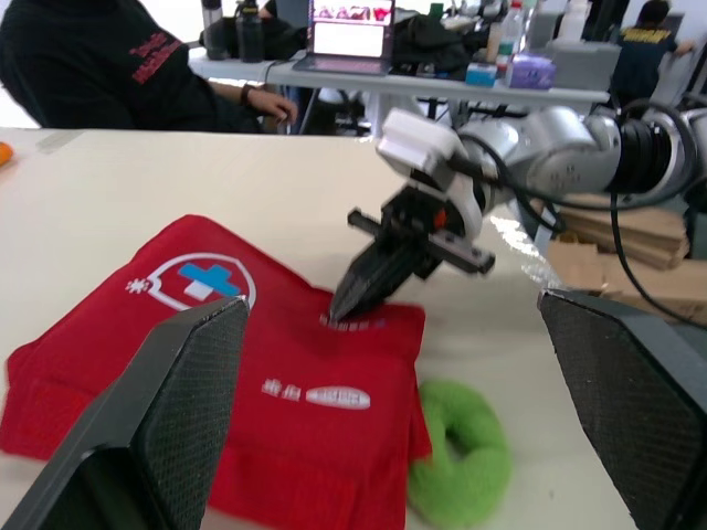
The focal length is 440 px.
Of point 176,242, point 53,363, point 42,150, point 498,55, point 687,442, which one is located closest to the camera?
point 687,442

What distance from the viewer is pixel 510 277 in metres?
0.360

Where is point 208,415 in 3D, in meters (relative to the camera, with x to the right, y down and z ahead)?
(-0.026, 0.026, 0.077)

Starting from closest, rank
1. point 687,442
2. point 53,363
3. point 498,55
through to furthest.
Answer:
1. point 687,442
2. point 53,363
3. point 498,55

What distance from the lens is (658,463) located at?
0.212 feet

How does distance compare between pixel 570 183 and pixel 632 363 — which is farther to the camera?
pixel 570 183

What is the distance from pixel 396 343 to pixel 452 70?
4.111 feet

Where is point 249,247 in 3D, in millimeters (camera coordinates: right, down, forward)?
(-70, -13, 290)

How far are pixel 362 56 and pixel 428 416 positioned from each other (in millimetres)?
1362

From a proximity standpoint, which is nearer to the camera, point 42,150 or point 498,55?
point 42,150

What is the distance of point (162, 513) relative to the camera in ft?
0.197

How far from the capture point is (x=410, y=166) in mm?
252

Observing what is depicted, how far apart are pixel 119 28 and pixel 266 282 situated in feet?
2.739

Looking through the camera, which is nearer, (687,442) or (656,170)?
(687,442)

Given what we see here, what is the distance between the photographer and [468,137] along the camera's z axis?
0.299 metres

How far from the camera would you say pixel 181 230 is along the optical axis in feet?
0.916

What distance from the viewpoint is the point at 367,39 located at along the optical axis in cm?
134.2

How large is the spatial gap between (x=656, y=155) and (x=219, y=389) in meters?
0.357

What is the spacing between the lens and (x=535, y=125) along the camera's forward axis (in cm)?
32.4

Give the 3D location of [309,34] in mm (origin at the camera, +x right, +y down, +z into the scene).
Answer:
(-141, -732, 1356)

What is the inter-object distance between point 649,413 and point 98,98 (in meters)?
0.935

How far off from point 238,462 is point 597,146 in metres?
0.311

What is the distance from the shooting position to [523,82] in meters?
1.201
